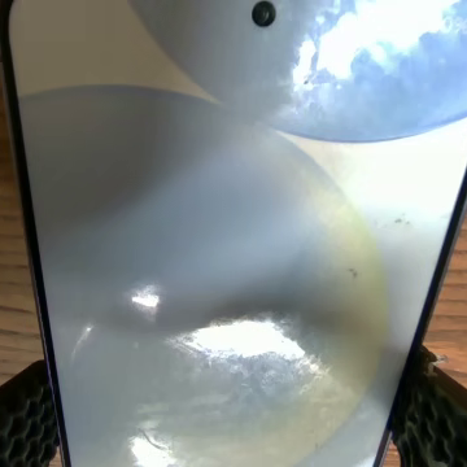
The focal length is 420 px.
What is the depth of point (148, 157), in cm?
6.9
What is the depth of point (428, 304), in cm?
8.1
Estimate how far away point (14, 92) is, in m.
0.063
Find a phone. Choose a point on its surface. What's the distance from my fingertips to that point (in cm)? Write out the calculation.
Where the fingertips would meet: pixel (207, 383), depth: about 9.5 cm
Phone: pixel (252, 135), depth: about 6.8 cm
Forward = object depth - fingertip depth = 6.8 - 9.5 = -2.7 cm
Right of the fingertips: about 0.8 cm
Down from the fingertips: about -4.9 cm
Distance = sqrt(forward^2 + right^2 + down^2) = sqrt((-2.7)^2 + 0.8^2 + (-4.9)^2) = 5.7 cm
